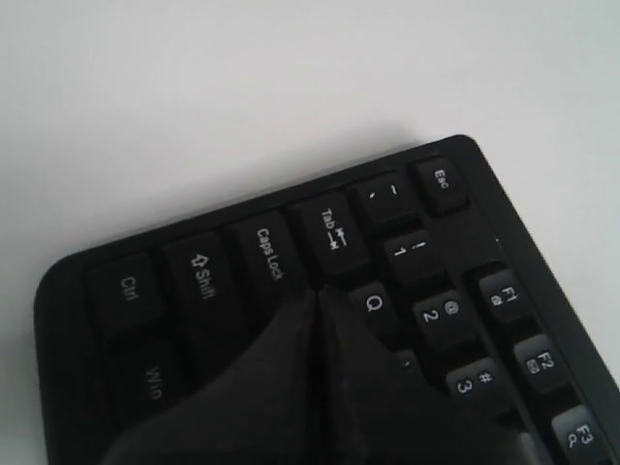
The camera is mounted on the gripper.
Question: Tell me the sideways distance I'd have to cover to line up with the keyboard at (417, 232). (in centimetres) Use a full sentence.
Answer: With respect to the gripper tips, the lateral displacement of the keyboard is 3.0 cm right.

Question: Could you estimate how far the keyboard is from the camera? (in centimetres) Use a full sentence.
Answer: Relative to the camera, the keyboard sits at a depth of 13.8 cm.

